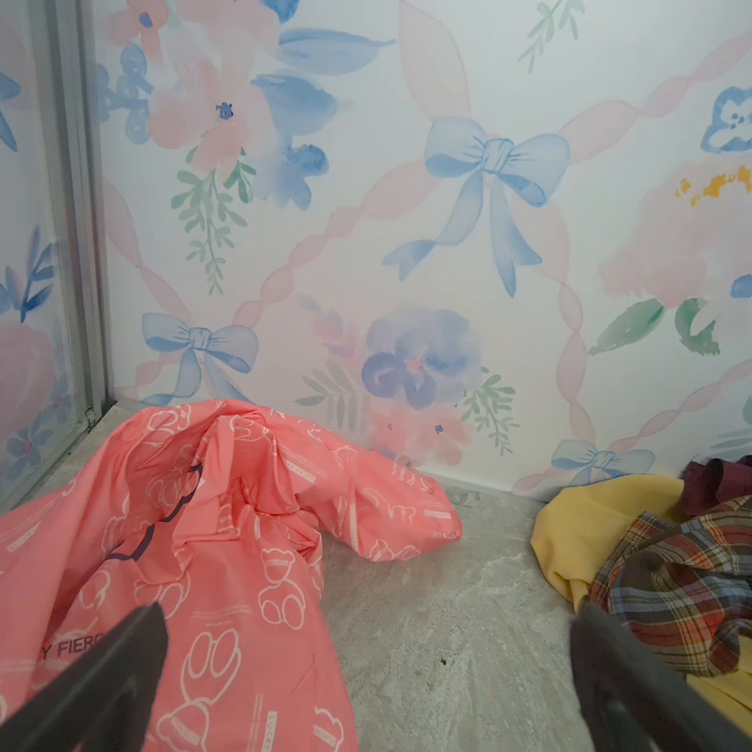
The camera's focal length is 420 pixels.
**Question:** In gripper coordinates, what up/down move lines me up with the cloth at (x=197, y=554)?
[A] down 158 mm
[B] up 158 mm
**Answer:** A

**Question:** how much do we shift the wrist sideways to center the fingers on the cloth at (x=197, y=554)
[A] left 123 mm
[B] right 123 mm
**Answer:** A

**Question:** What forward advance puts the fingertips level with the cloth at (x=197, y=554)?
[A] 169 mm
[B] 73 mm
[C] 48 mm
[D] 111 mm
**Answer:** A

